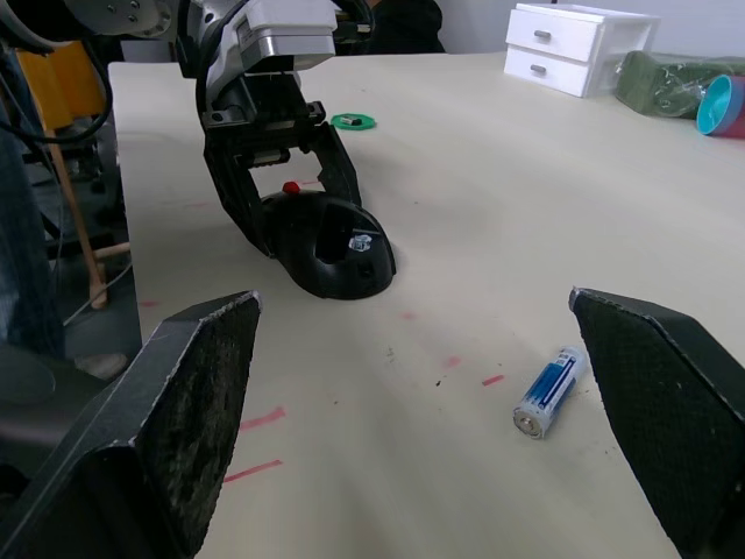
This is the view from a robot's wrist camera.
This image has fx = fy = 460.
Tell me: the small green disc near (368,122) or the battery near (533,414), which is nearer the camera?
the battery

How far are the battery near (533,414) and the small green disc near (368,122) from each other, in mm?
391 mm

